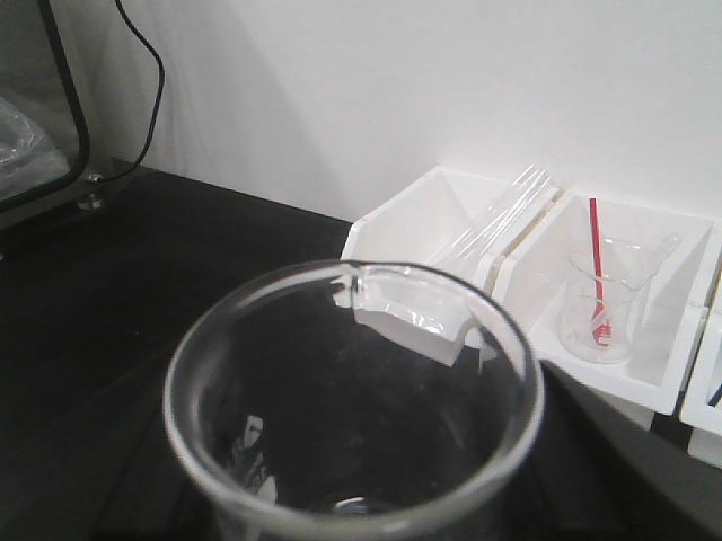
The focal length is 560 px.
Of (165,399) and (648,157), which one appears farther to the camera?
(648,157)

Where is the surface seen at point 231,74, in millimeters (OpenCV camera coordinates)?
(-195, -271, 852)

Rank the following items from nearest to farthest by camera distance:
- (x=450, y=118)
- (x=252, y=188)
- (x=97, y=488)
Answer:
(x=97, y=488), (x=450, y=118), (x=252, y=188)

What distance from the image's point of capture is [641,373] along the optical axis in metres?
0.492

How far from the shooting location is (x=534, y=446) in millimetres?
89

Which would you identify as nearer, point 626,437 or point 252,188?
point 626,437

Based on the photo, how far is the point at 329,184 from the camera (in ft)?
2.739

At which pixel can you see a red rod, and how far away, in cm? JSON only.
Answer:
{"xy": [600, 308], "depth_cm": 55.6}

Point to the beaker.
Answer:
(351, 428)

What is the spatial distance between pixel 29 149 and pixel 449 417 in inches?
35.21

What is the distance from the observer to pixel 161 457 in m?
0.084

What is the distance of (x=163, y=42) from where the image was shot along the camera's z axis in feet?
2.981

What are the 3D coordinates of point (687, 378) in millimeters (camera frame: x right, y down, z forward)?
(245, 94, 421)

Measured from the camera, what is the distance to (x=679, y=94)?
52.8 cm

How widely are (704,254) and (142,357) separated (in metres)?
0.560

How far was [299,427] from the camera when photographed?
0.120m

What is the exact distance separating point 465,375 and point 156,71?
3.159ft

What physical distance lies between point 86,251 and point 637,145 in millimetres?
719

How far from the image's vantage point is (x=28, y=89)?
0.805 meters
